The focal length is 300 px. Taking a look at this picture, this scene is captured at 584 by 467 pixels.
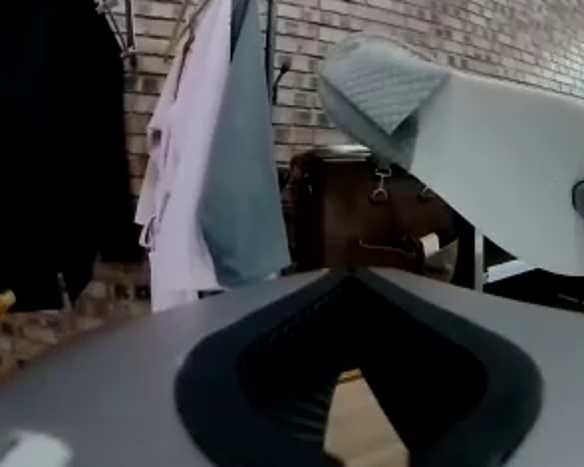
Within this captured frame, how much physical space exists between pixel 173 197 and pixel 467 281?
56.1cm

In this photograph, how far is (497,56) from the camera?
39.82 inches

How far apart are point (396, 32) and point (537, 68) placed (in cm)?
93.8

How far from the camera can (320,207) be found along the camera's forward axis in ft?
1.897

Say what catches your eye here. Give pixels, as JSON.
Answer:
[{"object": "slipper", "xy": [501, 155]}]

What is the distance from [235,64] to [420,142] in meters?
0.336

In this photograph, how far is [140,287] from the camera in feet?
2.923

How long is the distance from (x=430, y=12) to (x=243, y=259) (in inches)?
46.86

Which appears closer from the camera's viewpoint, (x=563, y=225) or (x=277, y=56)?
(x=563, y=225)

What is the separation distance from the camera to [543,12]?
1.035m

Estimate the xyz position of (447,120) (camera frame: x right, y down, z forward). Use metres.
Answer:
(0.115, -0.079, 0.191)

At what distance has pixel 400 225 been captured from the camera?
21.98 inches

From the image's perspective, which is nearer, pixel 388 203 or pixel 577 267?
pixel 577 267

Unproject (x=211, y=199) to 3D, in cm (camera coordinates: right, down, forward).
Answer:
(-11.4, -4.4, 43.3)

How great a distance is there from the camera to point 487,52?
99.3 centimetres

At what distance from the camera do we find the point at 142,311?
0.905 meters

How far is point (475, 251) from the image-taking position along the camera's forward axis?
55.5 cm

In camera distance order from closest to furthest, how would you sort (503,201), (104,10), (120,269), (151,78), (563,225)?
(563,225), (503,201), (104,10), (151,78), (120,269)
